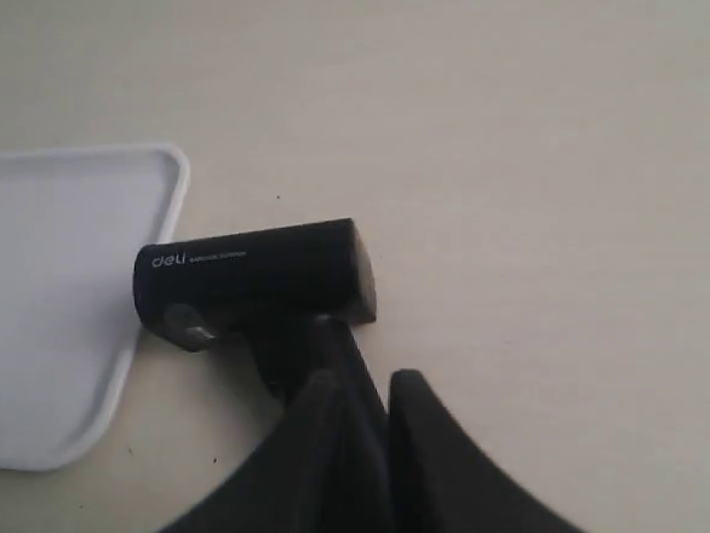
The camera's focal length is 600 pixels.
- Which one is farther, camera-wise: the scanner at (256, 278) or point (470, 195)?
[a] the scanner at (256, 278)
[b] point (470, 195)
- [b] point (470, 195)
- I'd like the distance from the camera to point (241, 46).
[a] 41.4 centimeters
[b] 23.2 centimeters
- [a] 41.4 centimeters
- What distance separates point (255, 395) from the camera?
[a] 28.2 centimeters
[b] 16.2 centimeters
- [a] 28.2 centimeters
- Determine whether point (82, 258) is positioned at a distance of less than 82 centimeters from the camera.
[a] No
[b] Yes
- [b] Yes
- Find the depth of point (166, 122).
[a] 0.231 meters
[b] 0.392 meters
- [b] 0.392 meters
